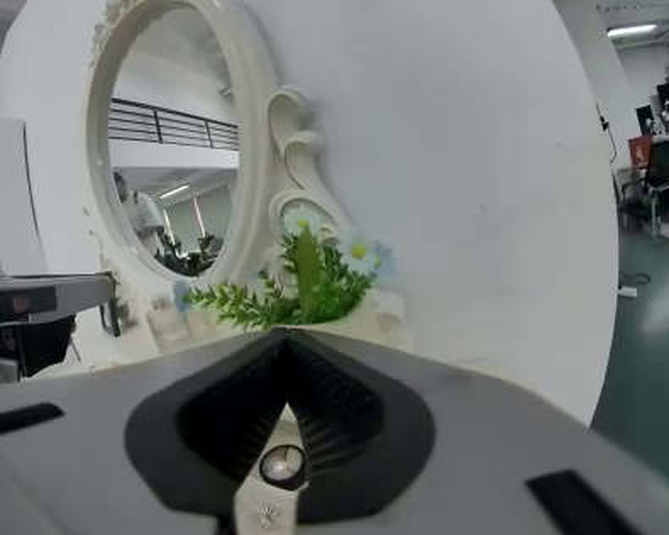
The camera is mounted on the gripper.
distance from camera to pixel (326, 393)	9.1 centimetres.
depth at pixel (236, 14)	23.1 centimetres.
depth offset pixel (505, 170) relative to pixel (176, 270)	-20.7 centimetres.
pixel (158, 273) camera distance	47.2 centimetres.
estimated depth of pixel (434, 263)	33.2 centimetres.
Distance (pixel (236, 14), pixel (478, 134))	37.0 centimetres.
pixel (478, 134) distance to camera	26.6 centimetres.
